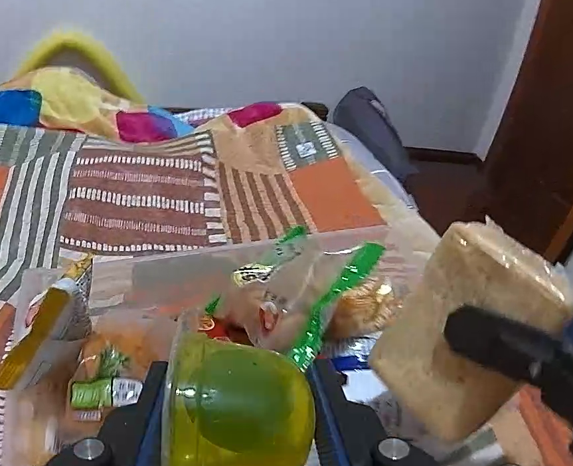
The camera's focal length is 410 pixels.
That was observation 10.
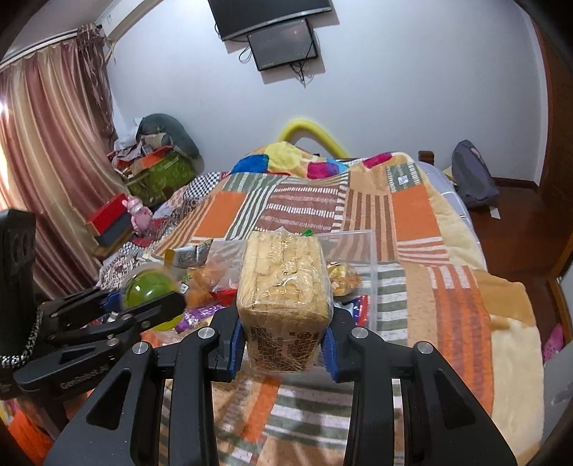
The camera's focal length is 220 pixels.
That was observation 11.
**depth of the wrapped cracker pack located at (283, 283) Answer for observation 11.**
8.6cm

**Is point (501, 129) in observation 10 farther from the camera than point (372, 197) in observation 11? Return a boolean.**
true

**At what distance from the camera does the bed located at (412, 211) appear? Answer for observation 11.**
43.6cm

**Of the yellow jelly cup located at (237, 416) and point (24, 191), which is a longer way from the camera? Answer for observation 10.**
point (24, 191)

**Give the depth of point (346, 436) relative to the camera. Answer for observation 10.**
8.1cm

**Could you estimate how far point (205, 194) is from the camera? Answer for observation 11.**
103.0cm

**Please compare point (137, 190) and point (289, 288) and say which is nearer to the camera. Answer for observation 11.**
point (289, 288)

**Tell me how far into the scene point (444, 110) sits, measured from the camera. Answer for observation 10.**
194.3cm

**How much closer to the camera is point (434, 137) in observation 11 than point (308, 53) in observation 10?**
41.8cm

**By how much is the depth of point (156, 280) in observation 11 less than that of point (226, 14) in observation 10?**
115.0cm

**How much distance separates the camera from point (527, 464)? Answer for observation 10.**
21.9cm

